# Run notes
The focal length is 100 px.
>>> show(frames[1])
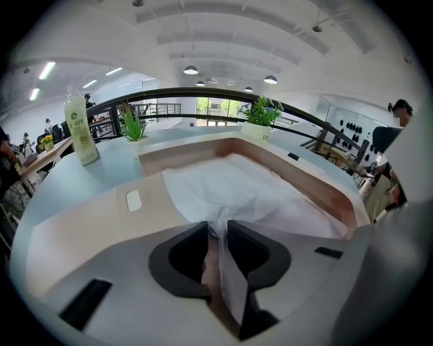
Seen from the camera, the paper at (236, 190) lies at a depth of 13 cm.
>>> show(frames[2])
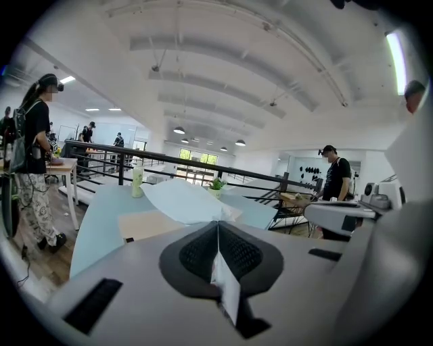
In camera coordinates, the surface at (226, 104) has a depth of 404 cm.
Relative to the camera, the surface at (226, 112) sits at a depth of 458 cm.
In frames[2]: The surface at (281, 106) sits 310 cm from the camera.
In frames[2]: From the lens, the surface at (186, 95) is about 372 cm away.
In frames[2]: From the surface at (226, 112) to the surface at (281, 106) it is 251 cm.
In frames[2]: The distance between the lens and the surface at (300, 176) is 475 cm.
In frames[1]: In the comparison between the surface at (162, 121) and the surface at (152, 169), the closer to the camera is the surface at (152, 169).
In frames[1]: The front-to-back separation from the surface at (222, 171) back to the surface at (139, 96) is 50 cm.
